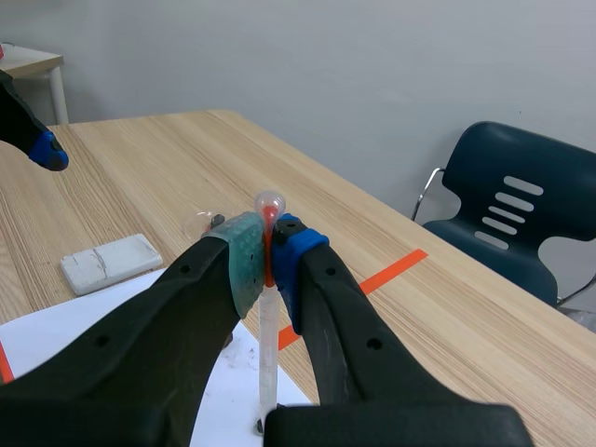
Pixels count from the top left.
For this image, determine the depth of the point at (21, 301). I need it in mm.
around 387mm
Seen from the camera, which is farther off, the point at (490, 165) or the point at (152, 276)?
the point at (490, 165)
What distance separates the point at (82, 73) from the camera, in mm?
around 1200mm
